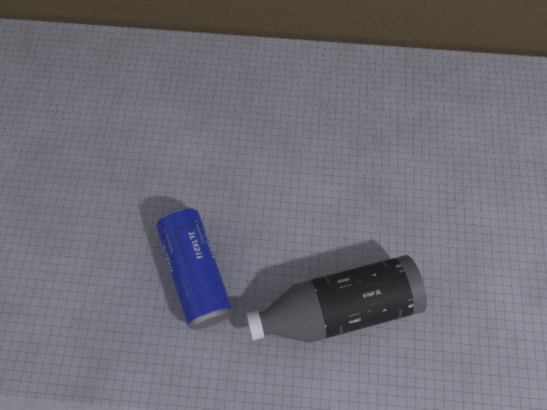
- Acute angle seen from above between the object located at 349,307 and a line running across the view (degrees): 15
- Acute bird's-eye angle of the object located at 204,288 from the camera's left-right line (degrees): 69
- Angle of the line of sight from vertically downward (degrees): 22
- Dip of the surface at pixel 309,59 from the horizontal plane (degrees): 0
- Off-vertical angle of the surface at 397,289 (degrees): 78
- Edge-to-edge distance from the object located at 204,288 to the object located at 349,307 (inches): 0.7
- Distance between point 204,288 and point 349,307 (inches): 6.2
